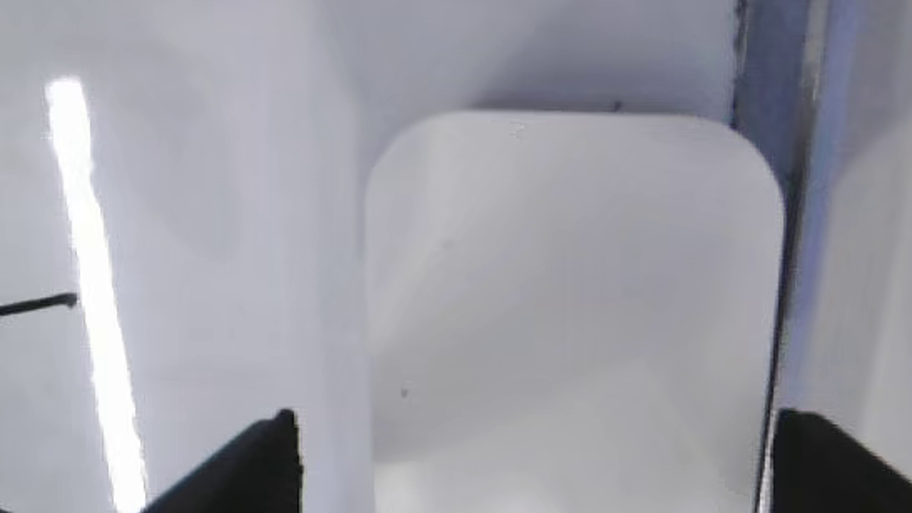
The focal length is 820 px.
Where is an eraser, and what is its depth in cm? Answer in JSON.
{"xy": [568, 293], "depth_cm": 11.8}
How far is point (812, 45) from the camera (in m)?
0.134
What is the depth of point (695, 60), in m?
0.136
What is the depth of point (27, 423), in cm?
17.0
